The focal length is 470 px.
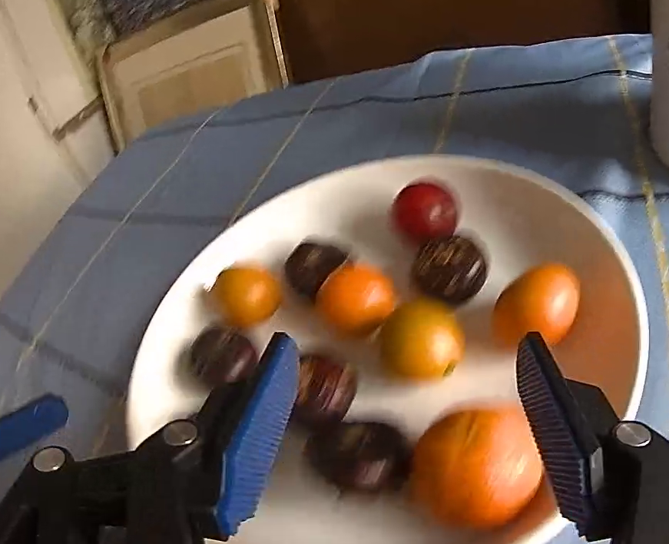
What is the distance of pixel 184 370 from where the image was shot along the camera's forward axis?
0.259m

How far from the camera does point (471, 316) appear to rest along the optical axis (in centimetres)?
23.1

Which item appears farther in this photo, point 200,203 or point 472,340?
point 200,203

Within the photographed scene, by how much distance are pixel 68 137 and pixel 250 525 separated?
1.429m

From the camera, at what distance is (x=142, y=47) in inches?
46.01

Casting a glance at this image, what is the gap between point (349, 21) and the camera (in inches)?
38.85

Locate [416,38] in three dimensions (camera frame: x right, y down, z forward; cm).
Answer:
(17.4, -52.6, 96.1)

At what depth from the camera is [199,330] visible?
0.279m

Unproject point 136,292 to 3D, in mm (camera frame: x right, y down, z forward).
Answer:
(-163, 19, 364)

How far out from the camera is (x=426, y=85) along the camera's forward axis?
1.432 feet

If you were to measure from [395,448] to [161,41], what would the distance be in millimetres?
1278

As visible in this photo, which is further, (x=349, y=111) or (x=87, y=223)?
(x=87, y=223)

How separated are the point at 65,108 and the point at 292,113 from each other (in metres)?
1.129

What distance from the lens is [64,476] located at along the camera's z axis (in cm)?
7.2

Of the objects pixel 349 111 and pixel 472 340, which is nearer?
pixel 472 340

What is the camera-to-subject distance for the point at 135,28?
1.232 m

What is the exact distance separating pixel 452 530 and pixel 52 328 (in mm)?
372
